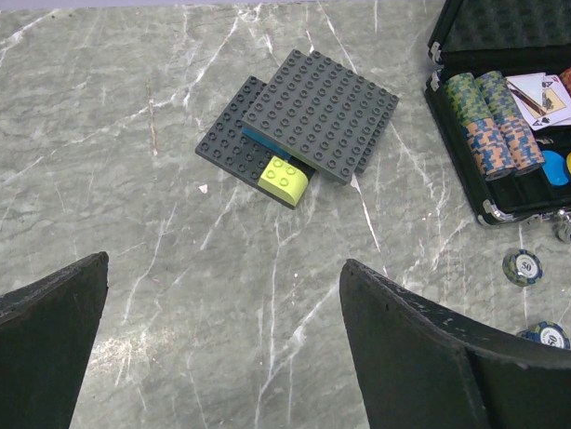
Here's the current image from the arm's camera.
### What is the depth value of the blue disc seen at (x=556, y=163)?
Looks like 20.0 inches.

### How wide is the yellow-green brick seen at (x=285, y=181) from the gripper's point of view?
About 1.8 inches, judging by the image.

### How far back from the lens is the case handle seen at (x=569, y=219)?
Looks like 18.2 inches.

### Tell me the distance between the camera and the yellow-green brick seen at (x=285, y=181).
Depth: 16.7 inches.

